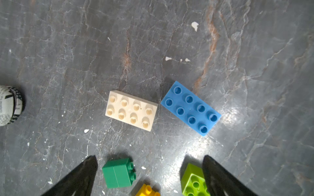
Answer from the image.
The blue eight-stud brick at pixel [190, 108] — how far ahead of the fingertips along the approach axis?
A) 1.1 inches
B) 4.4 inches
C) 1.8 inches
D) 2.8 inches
C

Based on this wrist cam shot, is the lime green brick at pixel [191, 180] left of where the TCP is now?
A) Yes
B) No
B

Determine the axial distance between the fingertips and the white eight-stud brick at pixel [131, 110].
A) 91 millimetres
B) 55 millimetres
B

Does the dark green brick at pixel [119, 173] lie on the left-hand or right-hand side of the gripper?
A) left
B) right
A

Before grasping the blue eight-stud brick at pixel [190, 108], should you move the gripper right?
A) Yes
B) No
A

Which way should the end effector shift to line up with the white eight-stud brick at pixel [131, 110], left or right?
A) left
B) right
A

